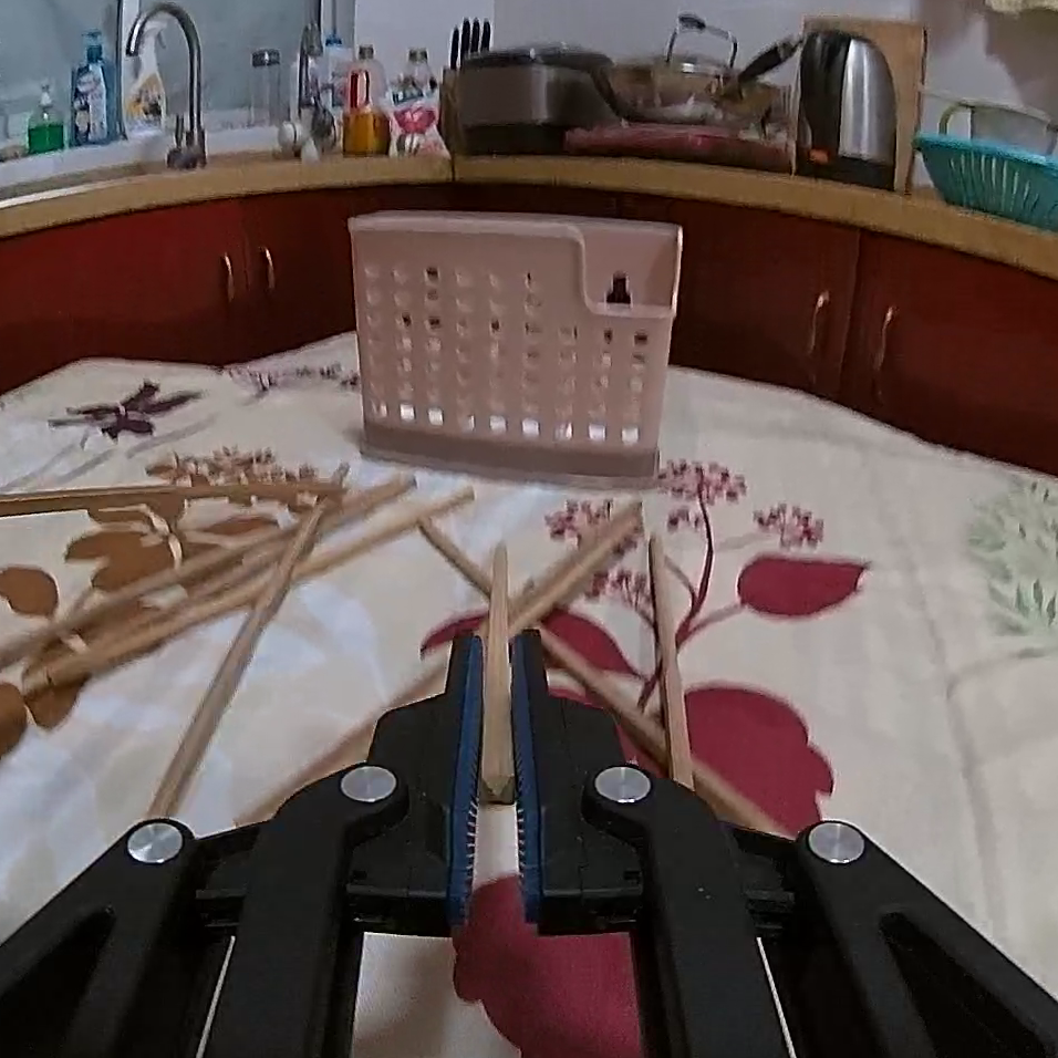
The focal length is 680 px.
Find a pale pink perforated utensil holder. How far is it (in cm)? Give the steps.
Pixel: (499, 360)
Endpoints: (357, 335), (669, 354)
Apparent size = √((669 - 357)² + (354 - 335)²) = 313 px
True size ≈ 18.1 cm
Distance = focal length × true size / apparent size = 680 × 18.1 / 313 = 39.3 cm
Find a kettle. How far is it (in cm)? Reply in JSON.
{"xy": [843, 71], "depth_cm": 68.9}
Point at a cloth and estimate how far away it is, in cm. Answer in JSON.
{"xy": [930, 645], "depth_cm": 26.2}
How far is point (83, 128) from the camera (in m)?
1.09
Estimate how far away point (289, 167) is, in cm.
90.5
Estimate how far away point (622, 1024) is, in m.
0.13
